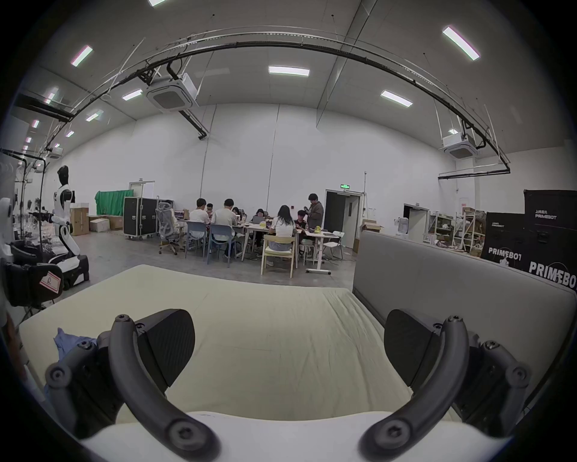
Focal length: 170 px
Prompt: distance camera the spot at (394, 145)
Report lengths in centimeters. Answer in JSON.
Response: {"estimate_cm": 605.6}

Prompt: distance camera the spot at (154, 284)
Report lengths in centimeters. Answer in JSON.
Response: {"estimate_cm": 97.7}

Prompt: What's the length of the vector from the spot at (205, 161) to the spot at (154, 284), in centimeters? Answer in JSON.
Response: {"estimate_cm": 595.3}

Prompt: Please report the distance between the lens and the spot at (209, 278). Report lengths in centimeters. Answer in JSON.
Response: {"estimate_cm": 129.3}

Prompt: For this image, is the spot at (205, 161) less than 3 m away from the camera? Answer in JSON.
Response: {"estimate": false}

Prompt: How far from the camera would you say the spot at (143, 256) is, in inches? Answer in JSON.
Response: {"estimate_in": 108.2}

